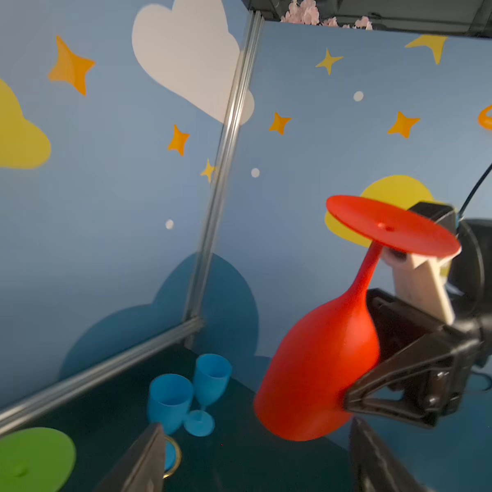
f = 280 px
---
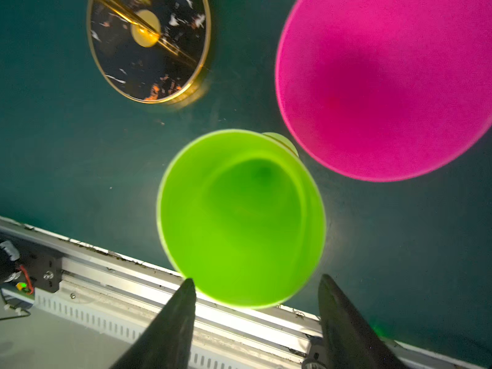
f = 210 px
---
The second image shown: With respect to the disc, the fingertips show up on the right side of the frame.
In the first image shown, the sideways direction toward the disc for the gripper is left.
